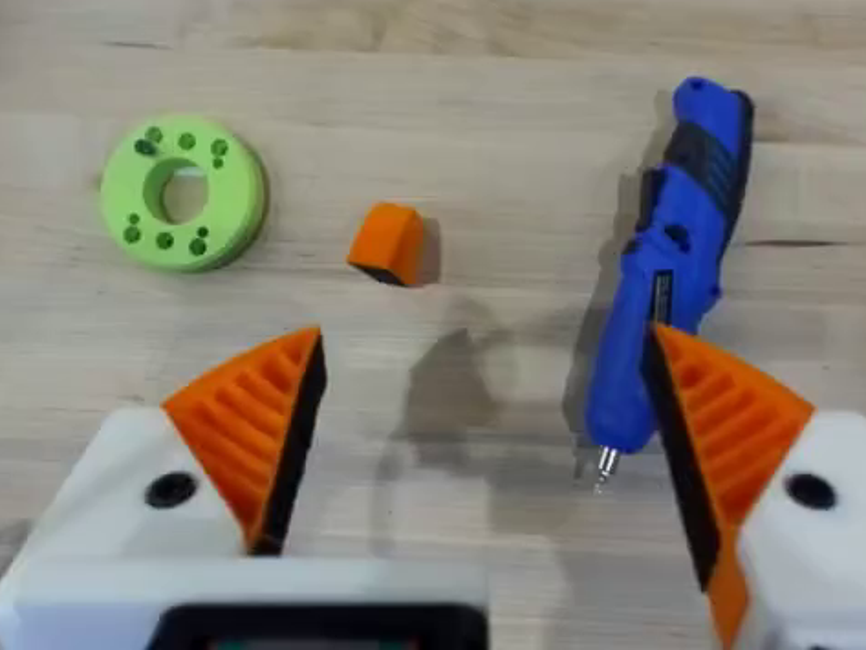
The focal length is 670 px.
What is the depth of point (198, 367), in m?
0.39
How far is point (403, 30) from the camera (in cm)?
39.9
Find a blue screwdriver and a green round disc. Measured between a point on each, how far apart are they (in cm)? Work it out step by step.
Blue screwdriver: pixel (692, 189), depth ~ 34.9 cm
Green round disc: pixel (176, 143), depth ~ 37.7 cm
Difference in the image plane ~ 28.3 cm
Depth difference = 37.7 - 34.9 = 2.8 cm
Distance = sqrt(difference in the image plane**2 + depth difference**2) = sqrt(28.3**2 + 2.8**2) = 28.4 cm
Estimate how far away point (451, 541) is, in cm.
37.9
